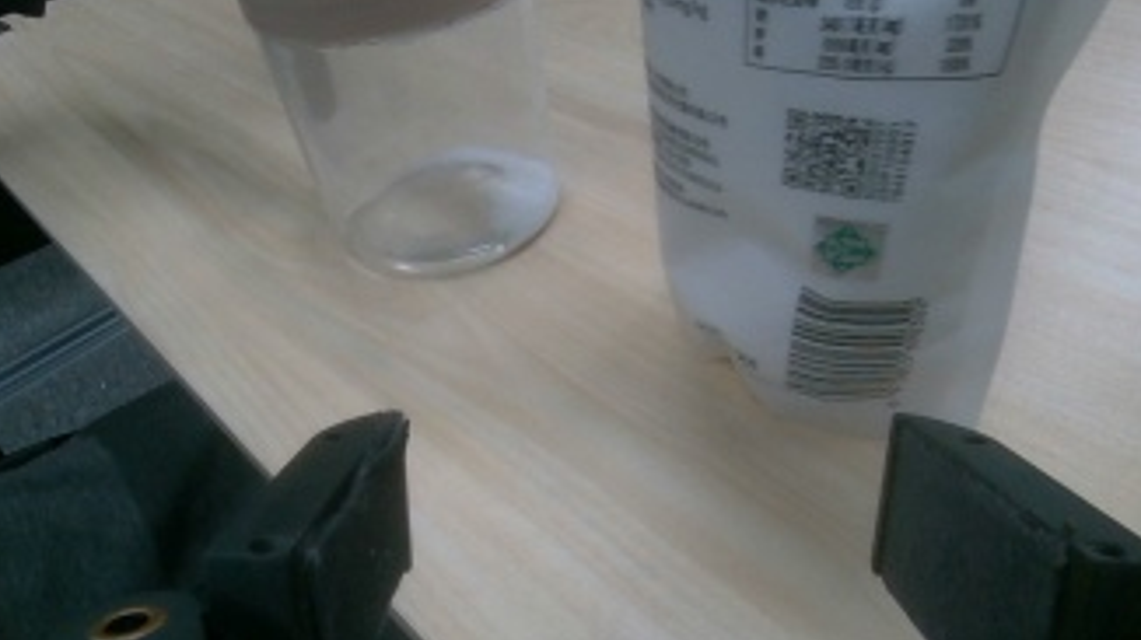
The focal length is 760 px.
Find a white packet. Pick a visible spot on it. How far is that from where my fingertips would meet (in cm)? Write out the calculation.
Where the fingertips would meet: at (633, 453), depth ≈ 11.2 cm
White packet: at (848, 103), depth ≈ 12.4 cm
Forward = object depth − fingertip depth = 12.4 − 11.2 = 1.2 cm
Right of the fingertips ≈ 3.6 cm
Down from the fingertips ≈ -5.6 cm
Straight-line distance = √(forward² + right² + down²) = √(1.2² + 3.6² + (-5.6)²) = 6.8 cm
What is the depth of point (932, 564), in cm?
9.0
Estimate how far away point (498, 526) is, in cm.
17.9
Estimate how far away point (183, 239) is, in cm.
28.0
